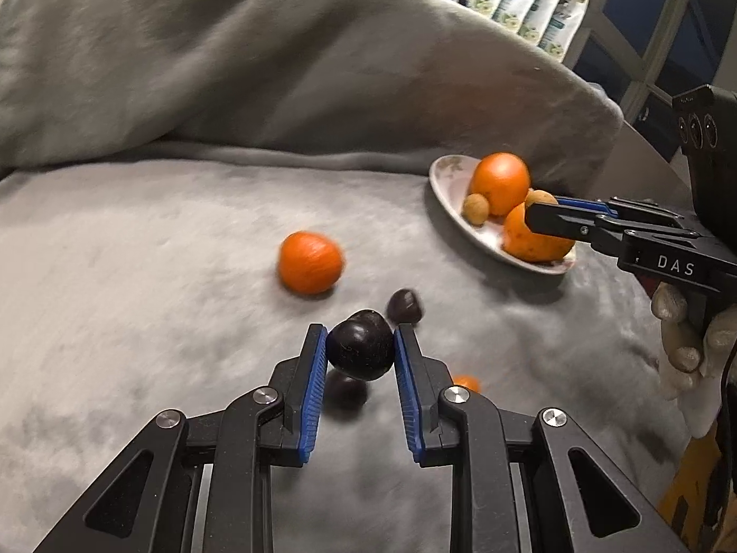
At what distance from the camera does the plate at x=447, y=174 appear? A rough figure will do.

33 centimetres

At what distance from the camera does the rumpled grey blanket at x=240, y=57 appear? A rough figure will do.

21 centimetres

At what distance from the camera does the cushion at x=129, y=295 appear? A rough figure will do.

16 centimetres

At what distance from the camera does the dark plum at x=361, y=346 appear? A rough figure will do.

11 centimetres

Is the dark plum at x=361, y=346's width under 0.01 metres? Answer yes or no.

no

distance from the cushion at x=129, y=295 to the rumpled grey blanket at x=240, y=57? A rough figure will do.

19 centimetres

